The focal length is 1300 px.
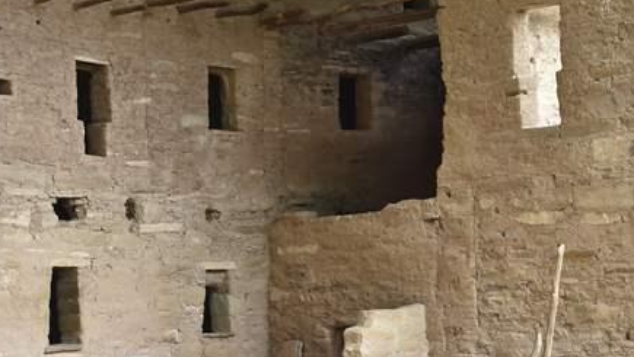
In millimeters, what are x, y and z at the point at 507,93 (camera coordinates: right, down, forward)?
(2067, -915, 14080)

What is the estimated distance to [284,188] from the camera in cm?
1673

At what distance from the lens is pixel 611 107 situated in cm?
1343

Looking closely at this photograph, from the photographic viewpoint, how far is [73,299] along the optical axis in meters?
14.3

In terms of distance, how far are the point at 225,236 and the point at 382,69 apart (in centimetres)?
354

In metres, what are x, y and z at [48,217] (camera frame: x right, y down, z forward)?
(-2.88, 0.42, 13.95)

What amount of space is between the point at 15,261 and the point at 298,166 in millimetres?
4547

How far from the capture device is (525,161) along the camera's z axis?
13998 mm

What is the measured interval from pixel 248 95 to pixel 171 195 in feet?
6.17

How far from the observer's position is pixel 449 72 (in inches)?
572

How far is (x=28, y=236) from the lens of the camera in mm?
13737

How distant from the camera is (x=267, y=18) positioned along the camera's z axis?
16.5 metres

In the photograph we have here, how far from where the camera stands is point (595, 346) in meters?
13.4

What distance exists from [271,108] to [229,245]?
6.34 feet

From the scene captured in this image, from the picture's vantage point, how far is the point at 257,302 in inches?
638

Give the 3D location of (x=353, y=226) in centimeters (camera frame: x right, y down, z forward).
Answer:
(43, 57, 1531)

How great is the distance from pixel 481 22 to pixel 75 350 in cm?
571

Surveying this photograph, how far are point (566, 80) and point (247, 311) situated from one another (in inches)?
196
